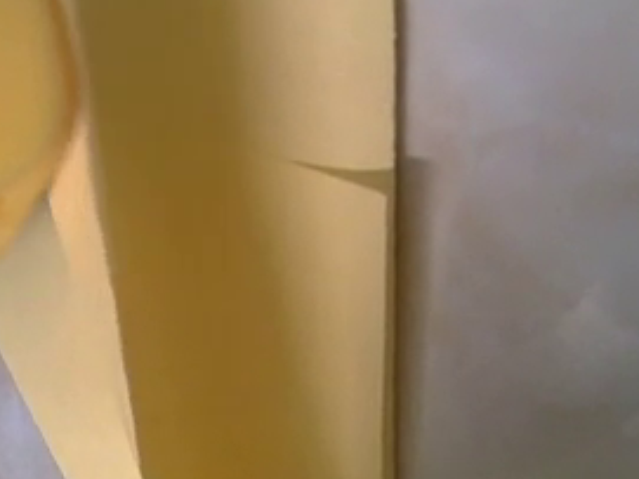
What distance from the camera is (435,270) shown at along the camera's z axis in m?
0.07

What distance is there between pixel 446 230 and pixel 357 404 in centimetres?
1.8

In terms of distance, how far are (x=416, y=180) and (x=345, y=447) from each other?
2.5 centimetres

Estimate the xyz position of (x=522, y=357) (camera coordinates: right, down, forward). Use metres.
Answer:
(0.014, 0.008, 0.067)

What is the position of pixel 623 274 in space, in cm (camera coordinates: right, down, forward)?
(1.9, 0.2, 6.0)

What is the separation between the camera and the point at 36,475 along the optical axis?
147 mm

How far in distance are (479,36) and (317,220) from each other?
0.069ft

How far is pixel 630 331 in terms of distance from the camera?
6.0cm

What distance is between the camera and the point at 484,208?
6.8 centimetres

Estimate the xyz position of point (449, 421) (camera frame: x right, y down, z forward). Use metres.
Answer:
(0.010, 0.014, 0.073)

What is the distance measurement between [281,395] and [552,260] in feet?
0.10

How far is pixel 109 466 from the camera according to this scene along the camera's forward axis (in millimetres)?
121

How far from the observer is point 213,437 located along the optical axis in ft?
0.31

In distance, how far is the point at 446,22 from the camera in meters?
0.07

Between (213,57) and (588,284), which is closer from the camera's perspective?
(588,284)

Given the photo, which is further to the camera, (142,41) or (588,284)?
(142,41)

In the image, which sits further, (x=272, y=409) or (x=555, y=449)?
(x=272, y=409)

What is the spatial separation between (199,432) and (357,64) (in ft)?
0.14

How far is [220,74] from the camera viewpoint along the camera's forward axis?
83 millimetres

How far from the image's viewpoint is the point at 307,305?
0.08 meters
